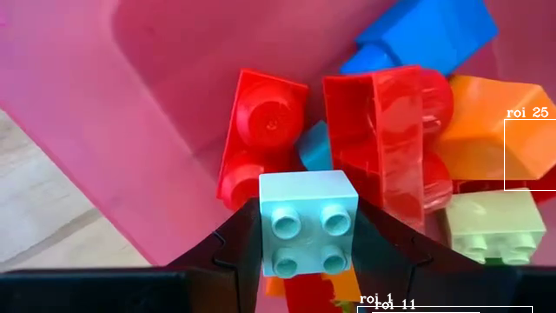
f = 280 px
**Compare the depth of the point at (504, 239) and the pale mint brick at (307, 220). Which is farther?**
the point at (504, 239)

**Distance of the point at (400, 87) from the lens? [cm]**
about 8.7 cm

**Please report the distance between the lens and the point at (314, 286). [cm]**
about 14.0 cm

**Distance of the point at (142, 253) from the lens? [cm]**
about 16.9 cm

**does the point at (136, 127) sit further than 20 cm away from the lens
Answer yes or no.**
no

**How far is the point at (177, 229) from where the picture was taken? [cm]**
about 16.5 cm

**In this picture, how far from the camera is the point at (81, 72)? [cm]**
about 13.0 cm

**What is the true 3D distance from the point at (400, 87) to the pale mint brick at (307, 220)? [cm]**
about 5.1 cm

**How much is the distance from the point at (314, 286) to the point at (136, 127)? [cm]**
about 12.0 cm

